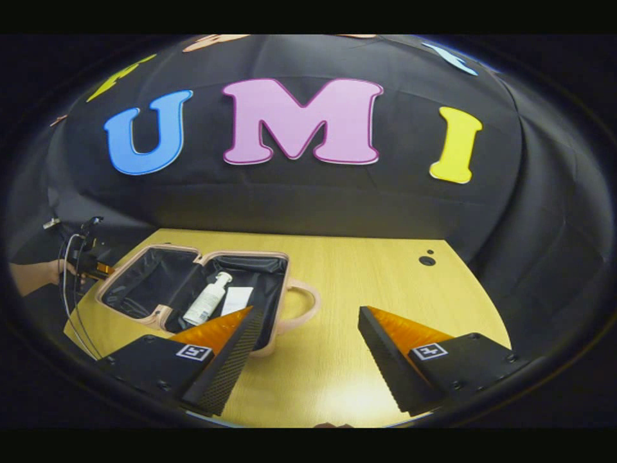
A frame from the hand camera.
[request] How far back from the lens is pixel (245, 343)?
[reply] 9.5 centimetres.
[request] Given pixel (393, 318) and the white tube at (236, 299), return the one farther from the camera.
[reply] The white tube at (236, 299) is the farther one.
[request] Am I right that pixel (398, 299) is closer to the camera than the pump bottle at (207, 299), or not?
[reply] No.
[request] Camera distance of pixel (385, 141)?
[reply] That's 40.8 centimetres.
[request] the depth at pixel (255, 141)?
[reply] Roughly 42.2 centimetres.
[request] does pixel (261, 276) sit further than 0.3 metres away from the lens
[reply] Yes.
